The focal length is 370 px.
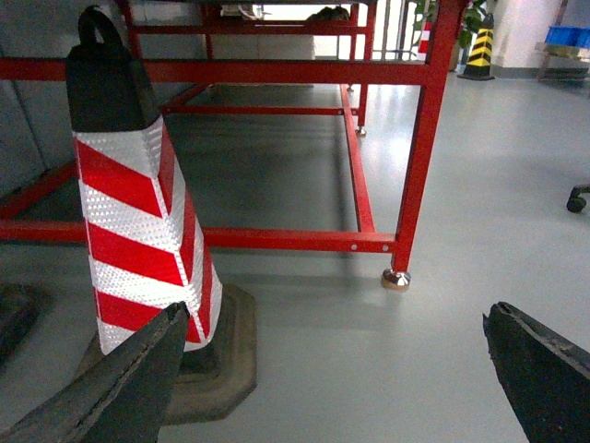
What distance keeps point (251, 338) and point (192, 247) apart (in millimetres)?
267

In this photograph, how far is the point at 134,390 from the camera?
3.04 inches

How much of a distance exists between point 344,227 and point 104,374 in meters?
1.238

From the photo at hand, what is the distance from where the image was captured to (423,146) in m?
0.807

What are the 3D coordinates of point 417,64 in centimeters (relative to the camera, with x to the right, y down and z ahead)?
(22.2, -31.9, 71.1)

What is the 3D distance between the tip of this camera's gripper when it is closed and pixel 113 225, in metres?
0.575

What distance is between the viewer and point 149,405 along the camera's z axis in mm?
83

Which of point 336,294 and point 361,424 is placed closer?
point 361,424

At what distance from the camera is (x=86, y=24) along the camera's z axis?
506 millimetres

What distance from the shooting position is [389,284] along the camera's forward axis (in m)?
1.023

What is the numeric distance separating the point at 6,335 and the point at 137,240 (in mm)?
485

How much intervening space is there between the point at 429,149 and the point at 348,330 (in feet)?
1.505

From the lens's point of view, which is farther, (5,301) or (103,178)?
(5,301)

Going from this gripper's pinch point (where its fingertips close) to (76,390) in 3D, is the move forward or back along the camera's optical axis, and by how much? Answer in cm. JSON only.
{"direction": "back", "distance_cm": 3.1}

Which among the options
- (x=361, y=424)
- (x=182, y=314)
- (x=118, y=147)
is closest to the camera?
(x=182, y=314)

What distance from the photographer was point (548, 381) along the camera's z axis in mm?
75

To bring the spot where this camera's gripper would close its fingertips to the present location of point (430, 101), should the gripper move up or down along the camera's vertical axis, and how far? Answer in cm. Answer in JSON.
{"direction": "up", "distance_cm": 28.5}

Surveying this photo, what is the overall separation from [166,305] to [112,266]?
0.114 metres

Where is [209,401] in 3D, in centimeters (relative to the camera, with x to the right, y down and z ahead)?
(-17.5, 32.6, 69.7)

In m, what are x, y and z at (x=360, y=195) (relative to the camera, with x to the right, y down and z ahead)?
(0.189, -0.109, 1.190)

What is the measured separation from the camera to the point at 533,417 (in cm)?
8.1

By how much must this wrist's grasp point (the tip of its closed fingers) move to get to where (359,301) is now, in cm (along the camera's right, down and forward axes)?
(14.2, 16.9, 87.6)

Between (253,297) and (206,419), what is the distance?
31.7 cm

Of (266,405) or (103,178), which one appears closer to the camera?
(103,178)

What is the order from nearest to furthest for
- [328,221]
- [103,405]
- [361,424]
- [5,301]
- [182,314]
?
1. [103,405]
2. [182,314]
3. [361,424]
4. [5,301]
5. [328,221]

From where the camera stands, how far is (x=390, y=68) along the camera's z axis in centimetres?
71.9

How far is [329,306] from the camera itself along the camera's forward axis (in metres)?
0.959
